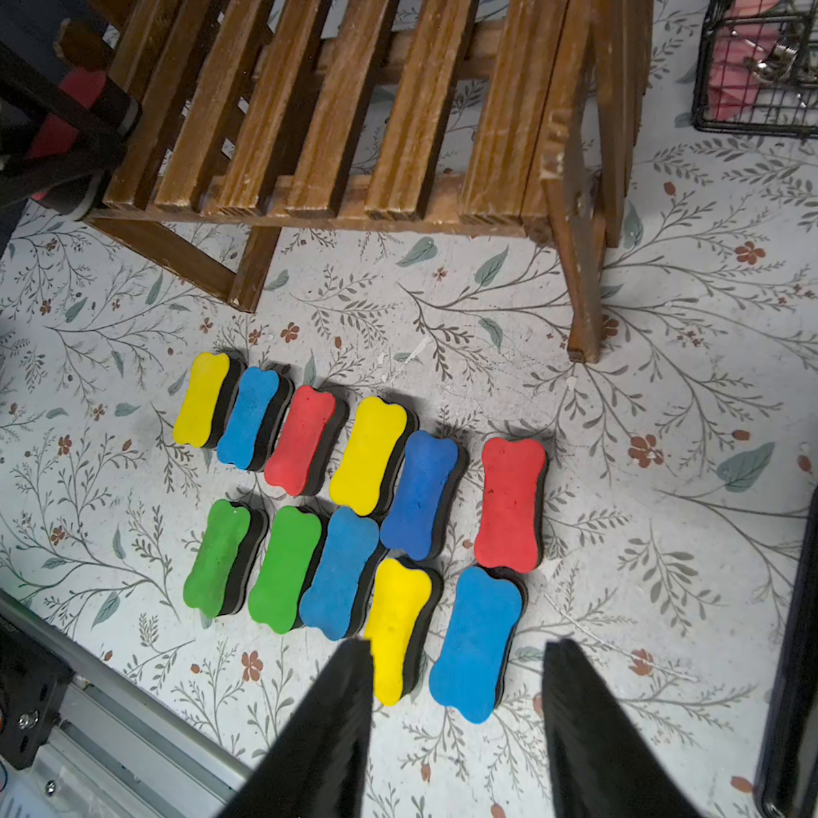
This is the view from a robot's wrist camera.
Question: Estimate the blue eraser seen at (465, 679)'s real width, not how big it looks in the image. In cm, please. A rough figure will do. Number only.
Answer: 4

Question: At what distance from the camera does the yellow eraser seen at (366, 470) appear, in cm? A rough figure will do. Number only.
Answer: 31

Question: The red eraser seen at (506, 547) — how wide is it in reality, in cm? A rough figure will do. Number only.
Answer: 3

